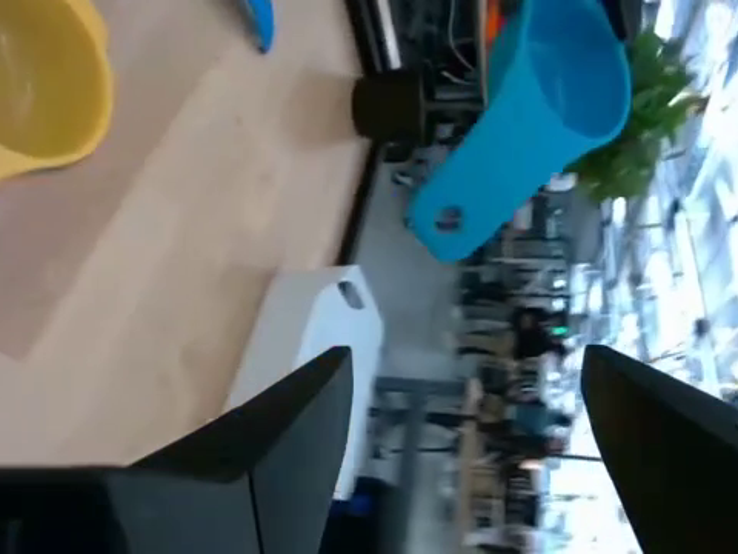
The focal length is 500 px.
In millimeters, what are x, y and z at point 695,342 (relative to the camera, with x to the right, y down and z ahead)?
(2729, 547, 3865)

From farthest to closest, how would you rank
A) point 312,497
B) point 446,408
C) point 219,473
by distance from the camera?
point 446,408 > point 312,497 > point 219,473

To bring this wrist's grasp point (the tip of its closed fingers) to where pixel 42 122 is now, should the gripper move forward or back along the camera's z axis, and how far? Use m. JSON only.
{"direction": "forward", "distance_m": 0.106}

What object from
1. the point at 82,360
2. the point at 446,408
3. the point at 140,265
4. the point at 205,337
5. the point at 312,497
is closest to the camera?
the point at 312,497

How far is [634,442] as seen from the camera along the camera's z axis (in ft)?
0.261

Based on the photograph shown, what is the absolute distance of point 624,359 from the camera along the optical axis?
91 millimetres

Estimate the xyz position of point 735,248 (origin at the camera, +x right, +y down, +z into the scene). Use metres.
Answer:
(2.914, -0.227, 3.644)

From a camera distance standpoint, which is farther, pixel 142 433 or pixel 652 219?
pixel 652 219

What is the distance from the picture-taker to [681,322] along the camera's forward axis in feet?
13.220

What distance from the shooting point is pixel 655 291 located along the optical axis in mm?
4304

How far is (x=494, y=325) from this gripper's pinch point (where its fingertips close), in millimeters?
4730

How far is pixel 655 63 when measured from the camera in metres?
0.522

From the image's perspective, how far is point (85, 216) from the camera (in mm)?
288

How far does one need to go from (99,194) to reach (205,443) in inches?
10.80

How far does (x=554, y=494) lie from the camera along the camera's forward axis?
3413 millimetres

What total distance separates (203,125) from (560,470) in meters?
3.725

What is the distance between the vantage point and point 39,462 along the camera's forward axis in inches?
10.44

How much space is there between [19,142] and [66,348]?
0.119 meters

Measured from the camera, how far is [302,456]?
75 millimetres

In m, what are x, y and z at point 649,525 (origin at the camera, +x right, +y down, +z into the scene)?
(0.046, 0.041, 0.076)

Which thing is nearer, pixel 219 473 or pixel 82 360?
pixel 219 473

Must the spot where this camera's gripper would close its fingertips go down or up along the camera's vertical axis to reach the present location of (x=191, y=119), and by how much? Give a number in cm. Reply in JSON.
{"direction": "up", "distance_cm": 13.2}

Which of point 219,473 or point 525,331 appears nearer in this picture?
point 219,473

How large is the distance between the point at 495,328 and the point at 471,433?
190.1 cm

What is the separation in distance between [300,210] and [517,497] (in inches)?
129.31

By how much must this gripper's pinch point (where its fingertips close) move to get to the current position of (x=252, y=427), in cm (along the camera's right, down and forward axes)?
(-3.7, 0.1, -3.8)

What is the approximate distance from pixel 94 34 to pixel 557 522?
12.826 ft
